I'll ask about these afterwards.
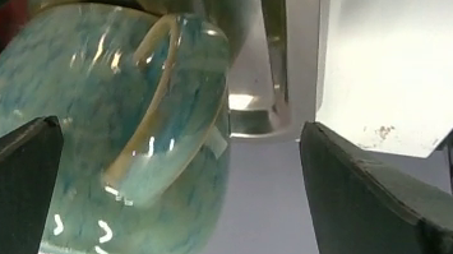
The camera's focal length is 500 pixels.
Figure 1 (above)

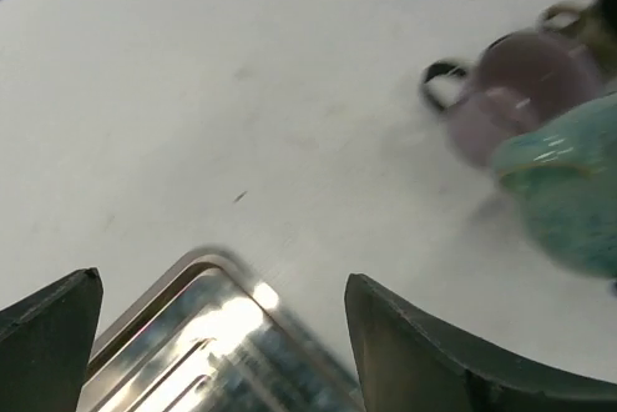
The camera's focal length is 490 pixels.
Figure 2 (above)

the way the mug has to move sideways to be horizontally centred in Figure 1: right.
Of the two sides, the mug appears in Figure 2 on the right.
